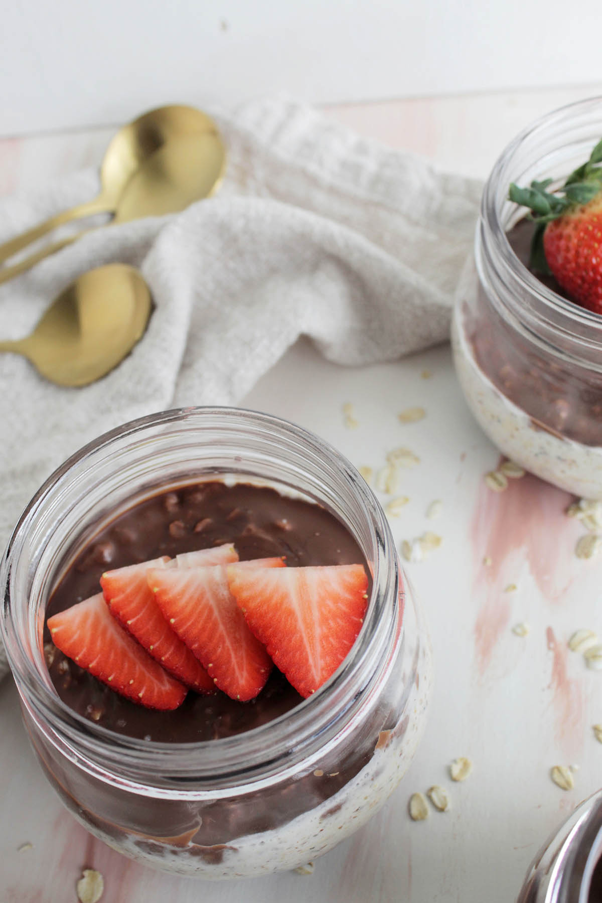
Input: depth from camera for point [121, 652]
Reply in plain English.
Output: Around 9.9in.
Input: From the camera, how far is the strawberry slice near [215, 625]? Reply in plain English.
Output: That's 9.8in.
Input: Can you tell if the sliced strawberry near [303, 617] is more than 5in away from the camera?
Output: Yes
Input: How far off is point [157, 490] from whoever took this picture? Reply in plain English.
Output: Close to 11.3in.
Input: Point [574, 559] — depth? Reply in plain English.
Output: Around 12.5in.
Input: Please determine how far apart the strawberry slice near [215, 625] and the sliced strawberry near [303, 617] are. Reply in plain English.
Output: Just about 0.7in.
